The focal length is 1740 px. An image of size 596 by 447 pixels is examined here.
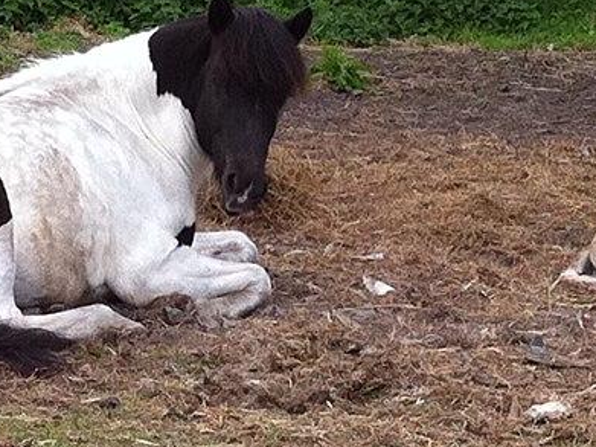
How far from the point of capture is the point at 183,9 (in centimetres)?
1212

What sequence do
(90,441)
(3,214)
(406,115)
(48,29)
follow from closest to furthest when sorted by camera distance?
(90,441), (3,214), (406,115), (48,29)

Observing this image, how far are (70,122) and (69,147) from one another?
0.15 meters

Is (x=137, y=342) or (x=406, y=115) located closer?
(x=137, y=342)

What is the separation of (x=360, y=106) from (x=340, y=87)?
1.25 ft

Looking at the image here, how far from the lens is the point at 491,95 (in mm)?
10738

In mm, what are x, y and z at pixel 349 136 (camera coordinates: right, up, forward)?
(281, 471, 9437)

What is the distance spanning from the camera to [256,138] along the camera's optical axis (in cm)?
634

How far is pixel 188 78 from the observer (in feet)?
21.4

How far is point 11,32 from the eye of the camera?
11791 millimetres

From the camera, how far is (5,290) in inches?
227

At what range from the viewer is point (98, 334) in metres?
5.85

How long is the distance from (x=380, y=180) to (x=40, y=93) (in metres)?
2.38

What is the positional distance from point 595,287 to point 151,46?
6.40 feet

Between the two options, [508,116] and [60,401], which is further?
[508,116]

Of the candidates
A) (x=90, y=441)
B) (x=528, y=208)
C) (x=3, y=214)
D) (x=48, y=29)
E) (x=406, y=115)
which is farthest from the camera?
(x=48, y=29)

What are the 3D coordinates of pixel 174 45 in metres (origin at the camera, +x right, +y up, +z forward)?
(-0.46, 0.67, 6.52)

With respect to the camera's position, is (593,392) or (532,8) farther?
(532,8)

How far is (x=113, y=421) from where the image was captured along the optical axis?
4.90 m

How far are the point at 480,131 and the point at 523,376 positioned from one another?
14.0 feet

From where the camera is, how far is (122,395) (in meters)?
5.18

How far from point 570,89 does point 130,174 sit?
523cm

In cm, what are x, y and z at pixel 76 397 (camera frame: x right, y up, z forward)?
(-65, -51, 516)
